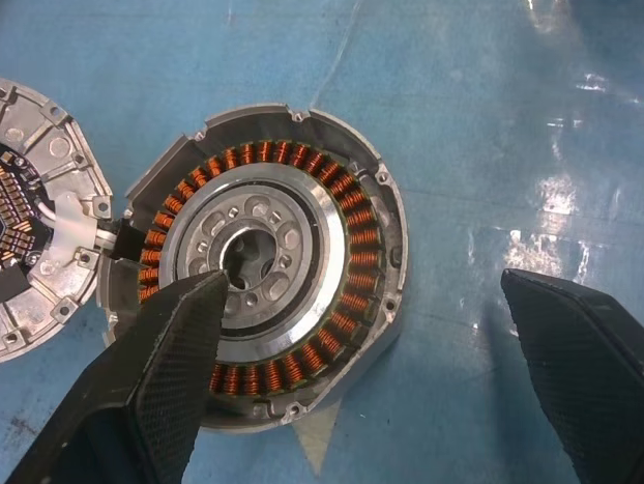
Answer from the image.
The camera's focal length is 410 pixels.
What is the depth value of the point at 319,472 in centimetres? Answer in a sentence.
Looking through the camera, the point at 319,472 is about 12.3 centimetres away.
Depth estimate for the point at 423,64, please. Answer in centimetres. Answer in a sentence.
The camera is separated from the point at 423,64 by 15.2 centimetres.
Which is nearer to the camera, would you say: the point at 197,164 or the point at 276,86? Answer in a sentence.
Of the point at 197,164 and the point at 276,86, the camera is closer to the point at 197,164.
